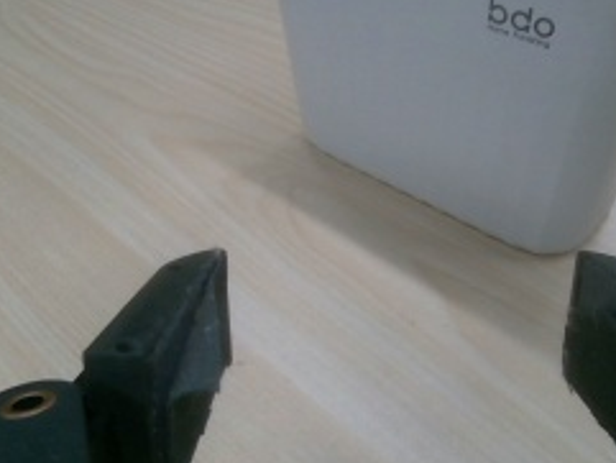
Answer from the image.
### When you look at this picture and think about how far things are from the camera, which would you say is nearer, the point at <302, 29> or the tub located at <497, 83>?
tub located at <497, 83>

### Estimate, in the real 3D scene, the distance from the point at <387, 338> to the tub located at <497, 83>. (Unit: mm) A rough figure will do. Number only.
95

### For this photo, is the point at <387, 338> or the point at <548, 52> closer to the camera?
point at <548, 52>

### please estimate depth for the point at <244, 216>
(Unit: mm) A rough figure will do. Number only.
249

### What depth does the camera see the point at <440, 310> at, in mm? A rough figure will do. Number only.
204

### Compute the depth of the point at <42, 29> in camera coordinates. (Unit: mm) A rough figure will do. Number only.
383

